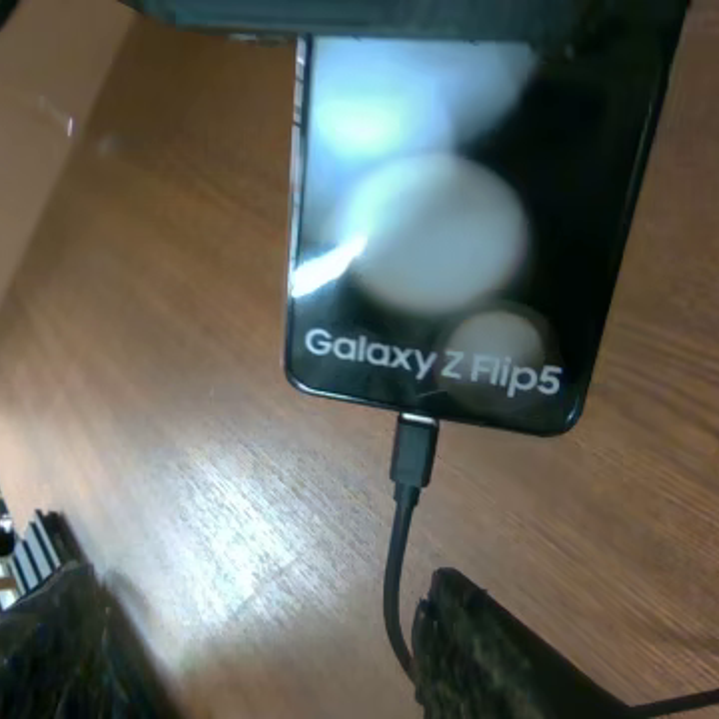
tip-to-phone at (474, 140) offset - Right: 1.7 in / up: 2.2 in / forward: 2.6 in
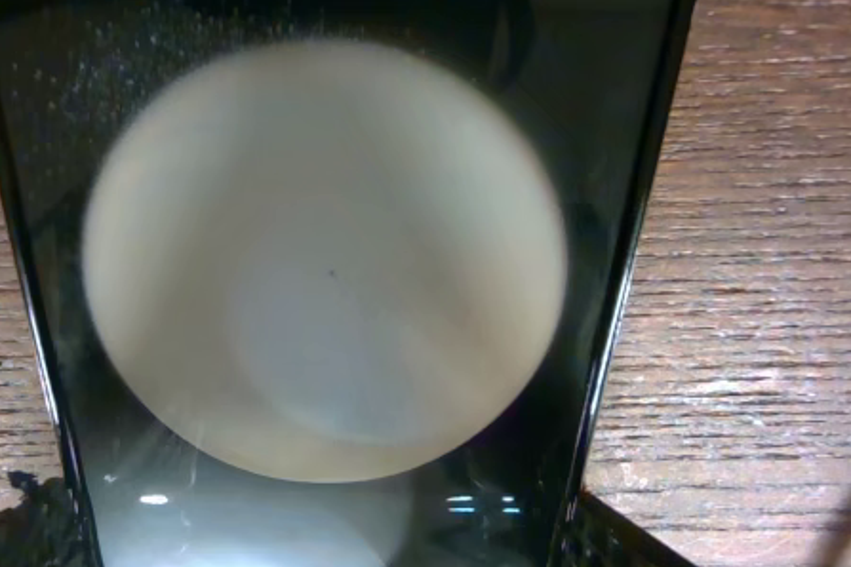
tip-to-phone offset - Right: 0.4 in / down: 0.0 in / back: 0.3 in
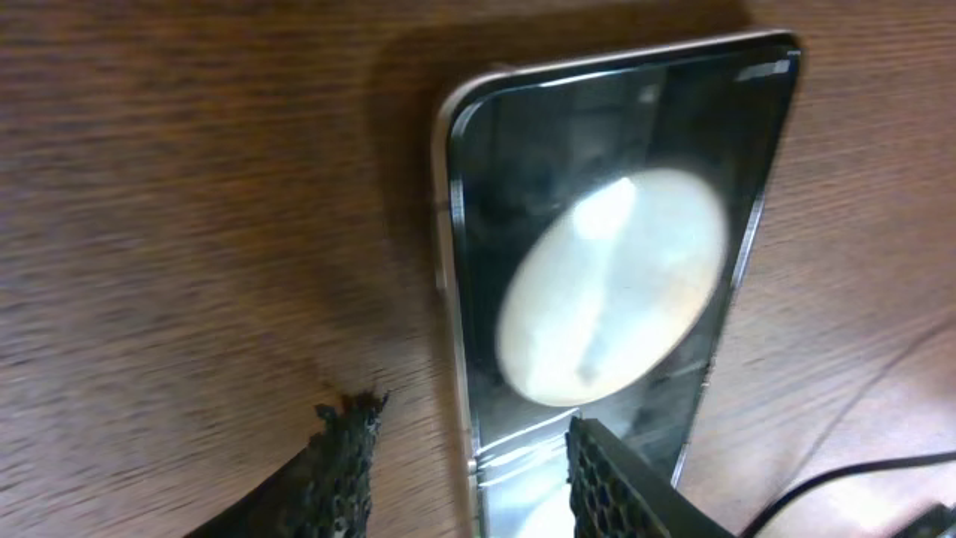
tip-to-phone offset - Right: 0.8 in / up: 2.2 in / forward: 0.2 in
